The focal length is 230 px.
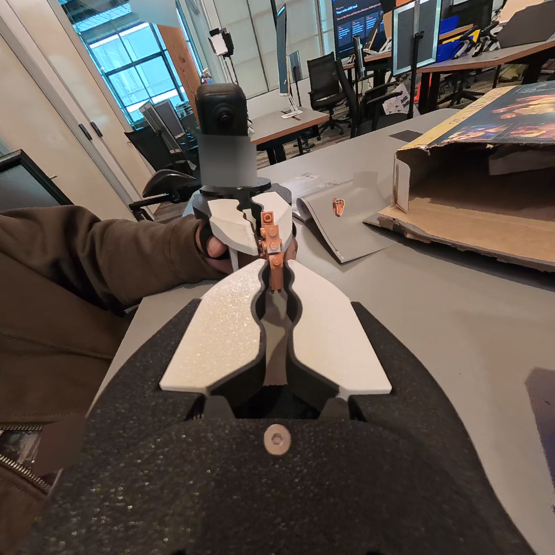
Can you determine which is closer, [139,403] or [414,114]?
[139,403]

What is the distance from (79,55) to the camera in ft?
9.549

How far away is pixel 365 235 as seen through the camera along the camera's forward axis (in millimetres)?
312

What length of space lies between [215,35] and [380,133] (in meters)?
5.127

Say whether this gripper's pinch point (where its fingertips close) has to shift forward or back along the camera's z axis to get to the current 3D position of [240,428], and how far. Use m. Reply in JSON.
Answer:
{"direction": "back", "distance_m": 0.093}

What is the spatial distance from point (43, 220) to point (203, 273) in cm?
23.3

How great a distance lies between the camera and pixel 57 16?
268.5 cm

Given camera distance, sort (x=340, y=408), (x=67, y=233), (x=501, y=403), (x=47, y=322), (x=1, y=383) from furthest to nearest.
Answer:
(x=67, y=233) > (x=47, y=322) > (x=1, y=383) > (x=501, y=403) > (x=340, y=408)

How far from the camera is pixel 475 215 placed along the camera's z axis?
0.930 ft

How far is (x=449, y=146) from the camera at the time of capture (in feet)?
1.244

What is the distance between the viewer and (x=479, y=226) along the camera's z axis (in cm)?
26.7

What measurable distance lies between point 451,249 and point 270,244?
0.232 metres

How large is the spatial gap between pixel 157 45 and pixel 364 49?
3.969 meters

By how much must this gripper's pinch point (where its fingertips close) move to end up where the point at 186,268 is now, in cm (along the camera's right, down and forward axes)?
(-12.8, -0.4, 18.3)

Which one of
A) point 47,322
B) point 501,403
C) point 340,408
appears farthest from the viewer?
point 47,322

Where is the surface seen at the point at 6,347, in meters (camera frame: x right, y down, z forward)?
(-0.286, 0.074, 0.246)

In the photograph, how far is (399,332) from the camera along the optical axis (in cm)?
20.4

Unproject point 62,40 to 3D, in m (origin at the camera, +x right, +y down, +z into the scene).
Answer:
(-2.456, -2.703, 2.657)

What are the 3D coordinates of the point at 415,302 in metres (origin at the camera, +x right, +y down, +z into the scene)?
(0.132, 0.024, 0.222)

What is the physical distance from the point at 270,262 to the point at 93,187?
3206 millimetres

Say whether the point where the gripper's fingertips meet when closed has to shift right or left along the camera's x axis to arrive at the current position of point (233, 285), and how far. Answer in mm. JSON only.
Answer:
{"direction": "left", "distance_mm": 19}

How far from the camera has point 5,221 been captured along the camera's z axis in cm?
30.1

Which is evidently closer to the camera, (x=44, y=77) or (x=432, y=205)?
(x=432, y=205)

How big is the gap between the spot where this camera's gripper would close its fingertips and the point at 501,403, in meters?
0.171

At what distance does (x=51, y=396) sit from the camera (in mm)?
246

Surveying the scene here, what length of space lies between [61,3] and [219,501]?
5390 millimetres
